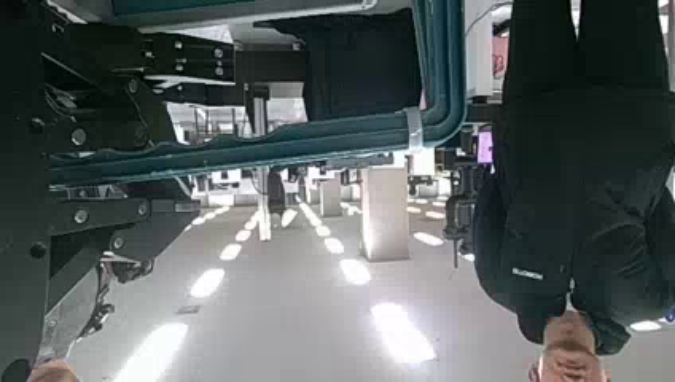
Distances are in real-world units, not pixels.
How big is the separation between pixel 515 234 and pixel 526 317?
0.26 metres

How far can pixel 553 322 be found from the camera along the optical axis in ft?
3.29

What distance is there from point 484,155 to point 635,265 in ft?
3.29

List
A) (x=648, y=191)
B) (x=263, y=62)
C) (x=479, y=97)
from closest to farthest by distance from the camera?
(x=648, y=191), (x=479, y=97), (x=263, y=62)

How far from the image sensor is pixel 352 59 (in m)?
2.21

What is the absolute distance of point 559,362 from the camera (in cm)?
91.5

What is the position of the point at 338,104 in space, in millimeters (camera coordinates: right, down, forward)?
(-9, -613, 2324)

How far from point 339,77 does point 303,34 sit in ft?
1.21

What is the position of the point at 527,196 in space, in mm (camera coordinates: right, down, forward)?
(545, 4, 998)

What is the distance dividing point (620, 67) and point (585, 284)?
1.981ft

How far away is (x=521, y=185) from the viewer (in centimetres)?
101.5

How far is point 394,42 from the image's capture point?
2.17 m

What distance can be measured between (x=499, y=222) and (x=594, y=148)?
327 millimetres

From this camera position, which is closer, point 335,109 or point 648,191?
point 648,191

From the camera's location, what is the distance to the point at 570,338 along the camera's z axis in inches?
37.49

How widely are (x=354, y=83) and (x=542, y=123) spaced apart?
1471 mm

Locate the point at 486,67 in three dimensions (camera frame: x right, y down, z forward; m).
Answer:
(0.772, -0.673, 1.809)

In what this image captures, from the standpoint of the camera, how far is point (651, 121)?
0.89m

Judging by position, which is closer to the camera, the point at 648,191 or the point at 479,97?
the point at 648,191

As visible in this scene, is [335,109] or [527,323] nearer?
[527,323]

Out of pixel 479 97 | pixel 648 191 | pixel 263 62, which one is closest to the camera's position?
pixel 648 191

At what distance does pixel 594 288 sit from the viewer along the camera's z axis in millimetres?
954

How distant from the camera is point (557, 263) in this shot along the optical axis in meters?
0.96
